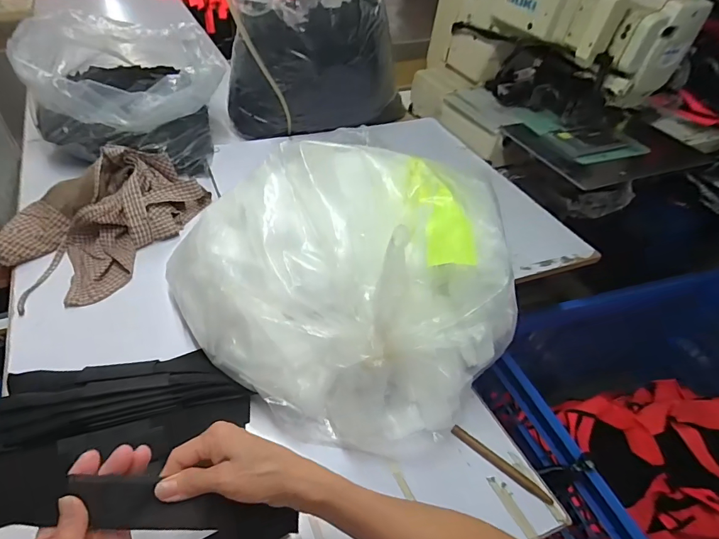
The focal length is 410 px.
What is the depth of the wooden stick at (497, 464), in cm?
51.8
